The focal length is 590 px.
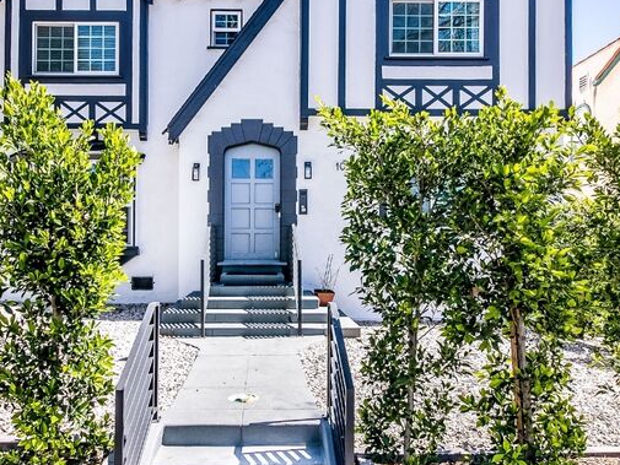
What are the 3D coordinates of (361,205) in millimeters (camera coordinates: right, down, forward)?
(379, -212, 4568)

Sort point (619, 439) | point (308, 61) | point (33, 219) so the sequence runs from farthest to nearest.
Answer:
point (308, 61), point (619, 439), point (33, 219)

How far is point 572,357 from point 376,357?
17.6 ft

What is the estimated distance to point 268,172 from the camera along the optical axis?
36.8ft

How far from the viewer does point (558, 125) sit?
4.45m

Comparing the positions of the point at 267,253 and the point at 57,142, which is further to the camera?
the point at 267,253

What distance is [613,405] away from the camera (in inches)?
262

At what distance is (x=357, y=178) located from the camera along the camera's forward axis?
14.8 ft

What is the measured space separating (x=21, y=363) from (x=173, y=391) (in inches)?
101

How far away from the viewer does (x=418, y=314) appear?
14.7 feet

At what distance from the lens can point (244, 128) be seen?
35.7 ft

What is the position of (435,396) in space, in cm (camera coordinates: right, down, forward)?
(91, 122, 456)

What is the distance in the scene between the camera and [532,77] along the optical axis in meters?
11.0

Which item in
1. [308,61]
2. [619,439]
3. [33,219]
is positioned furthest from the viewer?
[308,61]

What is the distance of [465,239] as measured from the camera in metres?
4.35

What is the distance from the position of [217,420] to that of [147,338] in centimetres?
110

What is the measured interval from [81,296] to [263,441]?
7.18 ft

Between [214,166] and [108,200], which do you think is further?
[214,166]

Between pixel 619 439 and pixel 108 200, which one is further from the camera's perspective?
pixel 619 439

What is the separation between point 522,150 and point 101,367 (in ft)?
11.2

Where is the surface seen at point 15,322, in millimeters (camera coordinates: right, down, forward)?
(-2116, 640, 4093)

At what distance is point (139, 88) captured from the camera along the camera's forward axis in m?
11.6

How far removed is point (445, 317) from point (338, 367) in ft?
3.16
